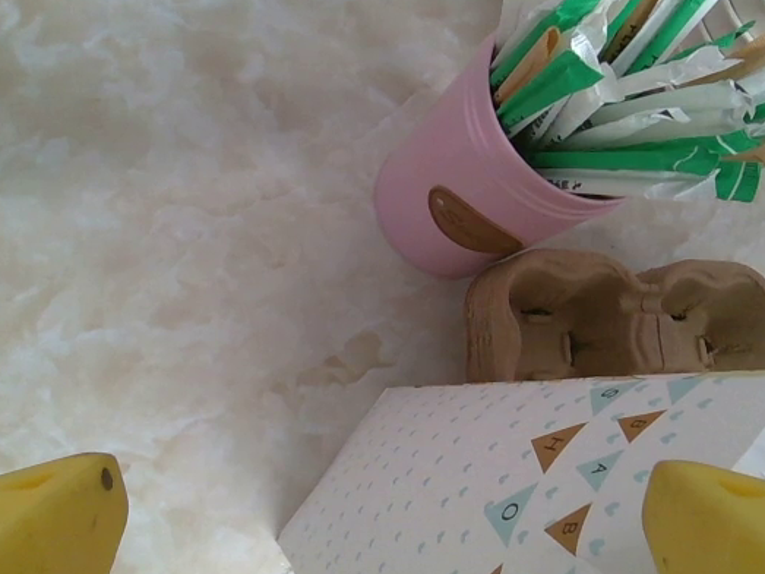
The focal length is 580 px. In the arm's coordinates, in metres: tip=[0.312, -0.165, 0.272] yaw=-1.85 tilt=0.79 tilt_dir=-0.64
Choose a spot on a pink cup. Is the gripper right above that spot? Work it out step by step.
Pink cup: at (449, 205)
Spot straight below the gripper: (232, 450)
Offset right in the image ~ 0.095 m
Offset up in the image ~ 0.126 m
Image right, in the arm's axes = (cos(yaw), sin(yaw)) = (cos(-1.85), sin(-1.85)) = (-0.276, -0.961)
Image up, in the arm's axes = (-sin(yaw), cos(yaw)) = (0.961, -0.276)
Move = offset right * image right + offset up * image up = 0.095 * (-0.276, -0.961) + 0.126 * (0.961, -0.276) = (0.095, -0.126) m
Target = tip + move = (0.312, -0.165) + (0.095, -0.126) = (0.407, -0.291) m
Length of the move = sqrt(0.095**2 + (-0.126)**2) = 0.158 m
Lined up (within 0.02 m)? 0.158 >= 0.02, so no
